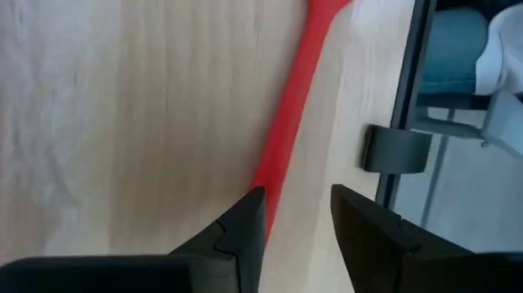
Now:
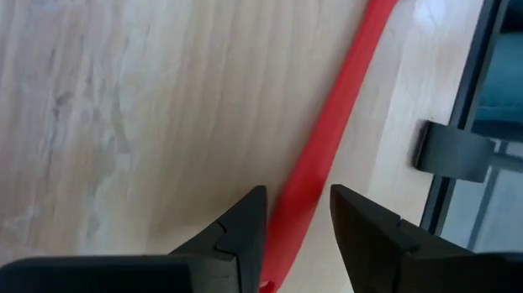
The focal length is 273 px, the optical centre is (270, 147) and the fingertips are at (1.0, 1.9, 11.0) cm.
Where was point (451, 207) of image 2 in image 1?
[397, 201]
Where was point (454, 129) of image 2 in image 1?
[395, 131]
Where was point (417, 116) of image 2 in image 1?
[361, 120]
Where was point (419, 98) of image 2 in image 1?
[362, 103]
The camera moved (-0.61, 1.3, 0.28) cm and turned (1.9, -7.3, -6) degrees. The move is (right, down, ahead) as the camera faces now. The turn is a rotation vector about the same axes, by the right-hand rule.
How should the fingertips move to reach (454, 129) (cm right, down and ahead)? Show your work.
Match in image 1: (395, 131)
Lens distortion: small
Corrected for the turn = (395, 131) rotated by (-1.9, 7.3, 6) degrees = (440, 155)
Shift in y = 155 - 129 = 26 px
Pixels from centre = 155 - 147 = 8 px
Depth = (focal length * move down - pixels from centre * move ahead) / shift = (273 * 1.3 - 8 * 0.28) / 26 = (354.9 - 2.24) / 26 = 352.66 / 26 = 13.6 cm
Right of the camera = (x - centre x) * depth / focal length = (454 - 270) * 13.6 / 273 = 9.2 cm
Down from the camera = (y - centre y) * depth / focal length = (129 - 147) * 13.6 / 273 = -0.9 cm
From the fingertips = (right, down, depth) - fingertips = (9.2, -0.9, 13.6) - (1.0, 1.9, 11.0) = (8.2, -2.8, 2.6) cm
Between the fingers? no
